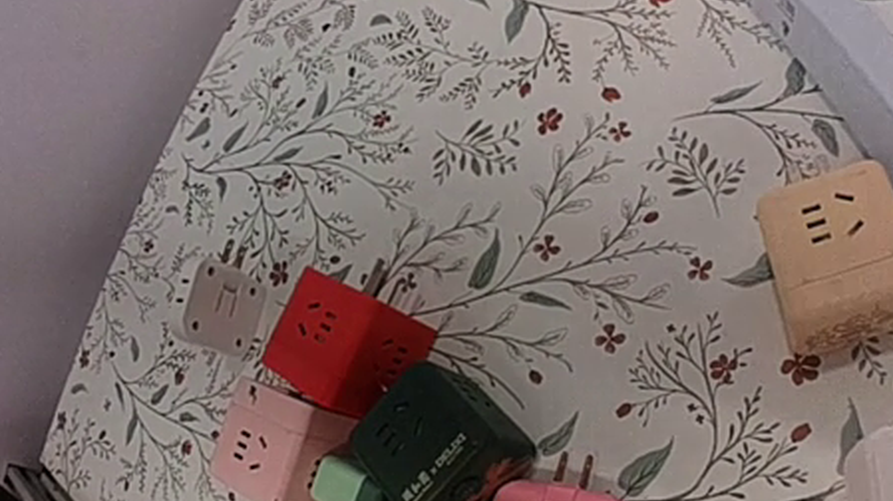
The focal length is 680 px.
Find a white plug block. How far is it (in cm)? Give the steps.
Position in the image: (217, 307)
Opposite edges: (204, 347), (234, 266)
Size in the image = √((234 − 204)² + (347 − 266)²) = 86 px
True size ≈ 5.6 cm
Distance = focal length × true size ÷ size in the image = 680 × 5.6 ÷ 86 = 44.3 cm
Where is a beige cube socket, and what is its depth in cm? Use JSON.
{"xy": [842, 243], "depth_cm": 22.3}
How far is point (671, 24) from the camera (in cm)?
36.6
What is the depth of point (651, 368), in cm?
30.3
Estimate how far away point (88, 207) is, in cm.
60.6
